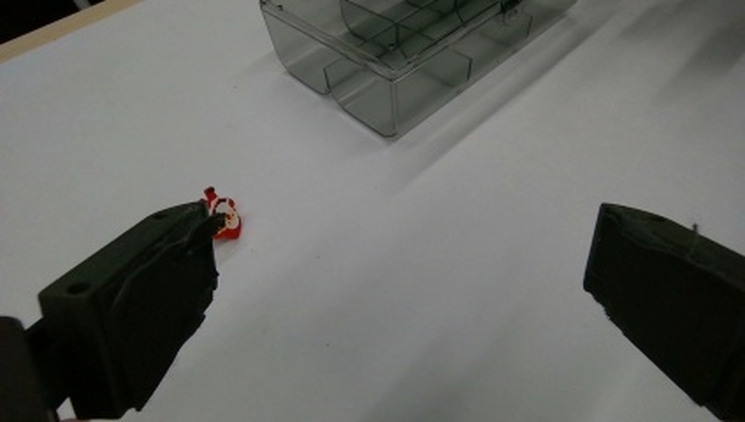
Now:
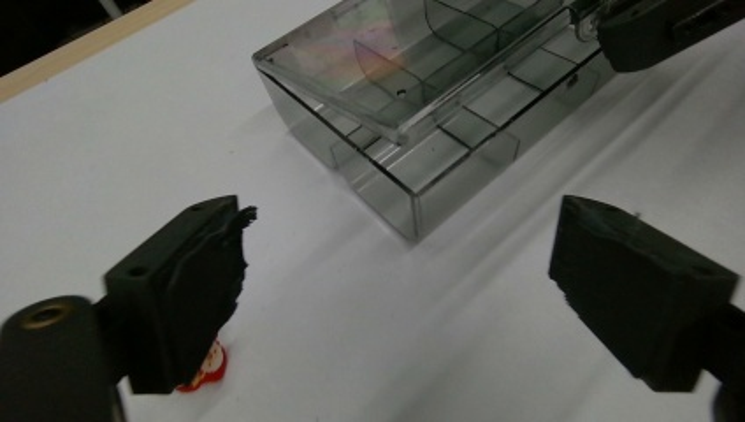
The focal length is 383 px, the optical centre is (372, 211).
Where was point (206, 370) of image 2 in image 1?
[227, 226]
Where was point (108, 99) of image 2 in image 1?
[118, 53]
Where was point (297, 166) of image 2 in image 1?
[294, 95]
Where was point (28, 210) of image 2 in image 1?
[52, 135]
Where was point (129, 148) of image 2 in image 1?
[142, 88]
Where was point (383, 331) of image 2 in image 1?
[369, 199]
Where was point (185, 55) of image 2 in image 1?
[187, 19]
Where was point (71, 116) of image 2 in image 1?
[83, 66]
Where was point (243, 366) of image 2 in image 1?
[256, 229]
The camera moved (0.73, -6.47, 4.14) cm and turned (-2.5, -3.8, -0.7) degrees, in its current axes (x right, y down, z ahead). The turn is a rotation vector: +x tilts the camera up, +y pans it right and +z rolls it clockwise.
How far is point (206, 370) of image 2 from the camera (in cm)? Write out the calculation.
Same point in image 1: (227, 226)
Lens distortion: small
Without the rotation = (227, 226) rotated by (2.5, 3.8, 0.7) degrees = (255, 208)
Parallax in y = 208 − 370 = -162 px
Pixels from centre = 208 − 211 = -3 px
Depth = (focal length × move down − pixels from centre × move ahead) ÷ parallax = (383 × (-6.47) − (-3) × 4.14) ÷ (-162) = (-2478.01 − (-12.42)) ÷ (-162) = -2465.59 ÷ (-162) = 15.2 cm
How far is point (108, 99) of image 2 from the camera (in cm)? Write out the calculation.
Same point in image 1: (118, 53)
Lens distortion: small
Without the rotation = (118, 53) rotated by (2.5, 3.8, 0.7) degrees = (151, 37)
Parallax in y = 37 − 99 = -62 px
Pixels from centre = 37 − 211 = -174 px
Depth = (focal length × move down − pixels from centre × move ahead) ÷ parallax = (383 × (-6.47) − (-174) × 4.14) ÷ (-62) = (-2478.01 − (-720.36)) ÷ (-62) = -1757.65 ÷ (-62) = 28.3 cm
